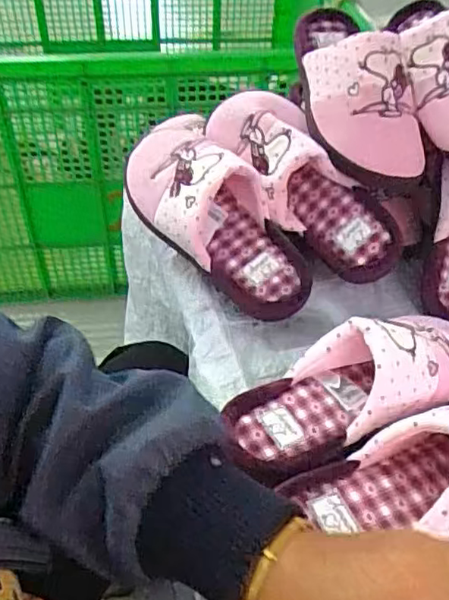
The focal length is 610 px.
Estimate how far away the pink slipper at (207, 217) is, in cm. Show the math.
Edge pixels: (141, 140), (304, 304)
Actual size across the line of sight ≈ 22.4 cm
Size in the image = sqrt((304 - 141)^2 + (304 - 140)^2) = 231 px
Depth = focal length * actual size / size in the image = 610 * 22.4 / 231 = 59.2 cm
